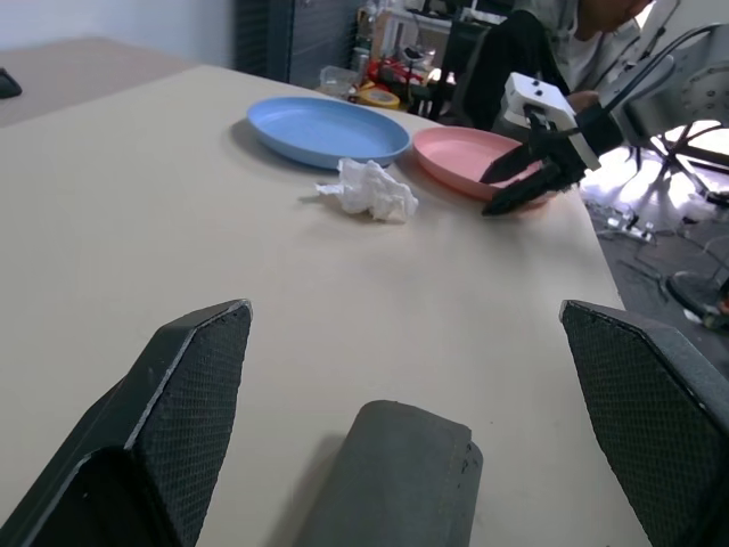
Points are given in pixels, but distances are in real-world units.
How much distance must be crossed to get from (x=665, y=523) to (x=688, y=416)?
0.02m

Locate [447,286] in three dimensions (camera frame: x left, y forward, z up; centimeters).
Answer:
(-6.3, 34.4, -0.8)

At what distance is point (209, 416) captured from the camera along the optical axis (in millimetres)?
78

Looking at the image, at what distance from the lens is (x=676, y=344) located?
2.80 inches

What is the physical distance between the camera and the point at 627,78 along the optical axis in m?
0.40

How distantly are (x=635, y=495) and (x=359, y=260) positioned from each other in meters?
0.29

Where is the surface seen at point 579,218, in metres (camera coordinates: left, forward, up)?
(-0.235, 0.490, 0.063)

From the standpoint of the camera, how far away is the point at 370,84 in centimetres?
119.9

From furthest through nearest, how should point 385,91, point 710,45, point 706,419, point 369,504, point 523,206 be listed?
1. point 385,91
2. point 523,206
3. point 710,45
4. point 369,504
5. point 706,419

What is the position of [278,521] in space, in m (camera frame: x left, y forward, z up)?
(0.036, 0.186, -0.103)

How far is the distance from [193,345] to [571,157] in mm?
406

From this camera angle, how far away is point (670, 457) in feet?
0.22

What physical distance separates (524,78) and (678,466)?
42.5 cm

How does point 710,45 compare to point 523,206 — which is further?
point 523,206

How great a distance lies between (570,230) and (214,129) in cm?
40.4

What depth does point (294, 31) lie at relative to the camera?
96.3 centimetres

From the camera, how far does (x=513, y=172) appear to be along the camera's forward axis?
1.494 ft

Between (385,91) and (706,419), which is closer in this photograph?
(706,419)

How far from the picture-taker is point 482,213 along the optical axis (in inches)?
17.81

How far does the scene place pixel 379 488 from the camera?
16.5 cm

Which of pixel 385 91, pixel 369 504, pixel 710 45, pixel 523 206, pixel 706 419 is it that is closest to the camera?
pixel 706 419

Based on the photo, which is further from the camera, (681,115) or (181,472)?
(681,115)

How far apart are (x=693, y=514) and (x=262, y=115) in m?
0.54
